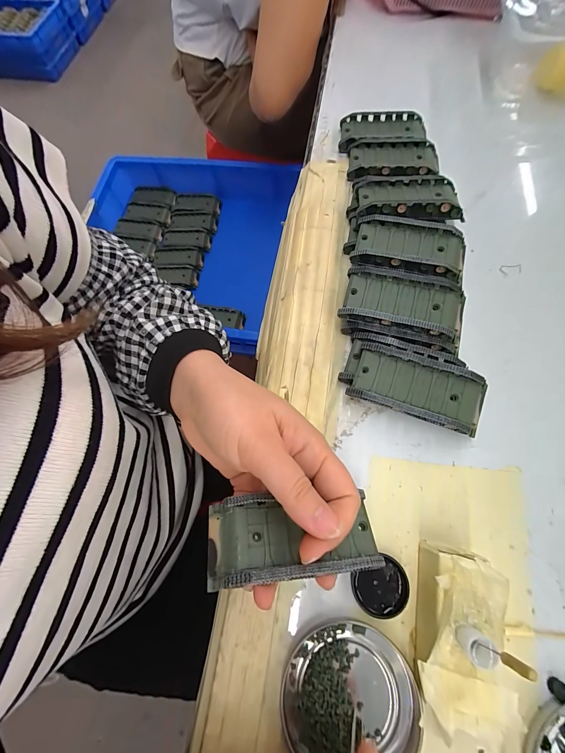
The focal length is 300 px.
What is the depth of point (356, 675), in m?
0.17
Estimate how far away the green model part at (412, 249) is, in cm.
27.1
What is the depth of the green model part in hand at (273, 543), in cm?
17.0
